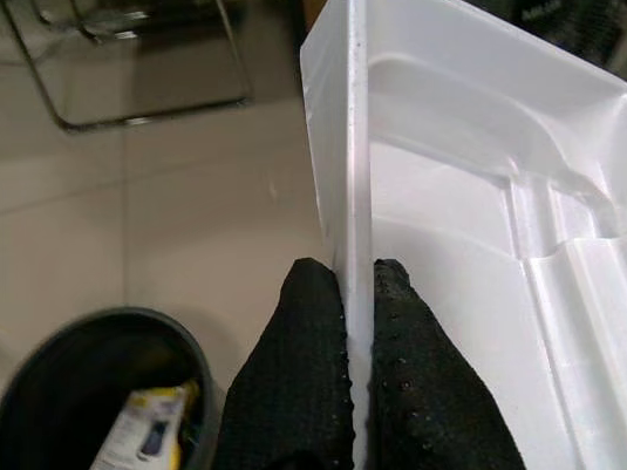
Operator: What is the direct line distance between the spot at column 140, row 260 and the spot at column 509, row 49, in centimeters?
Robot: 83.5 cm
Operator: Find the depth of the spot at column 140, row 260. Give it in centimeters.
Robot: 88.6 cm
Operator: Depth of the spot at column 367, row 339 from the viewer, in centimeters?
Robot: 7.3 cm
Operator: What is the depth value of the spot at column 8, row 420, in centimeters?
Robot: 51.6 cm
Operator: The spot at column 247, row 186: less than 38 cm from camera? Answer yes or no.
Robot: no
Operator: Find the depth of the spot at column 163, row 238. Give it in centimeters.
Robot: 90.6 cm
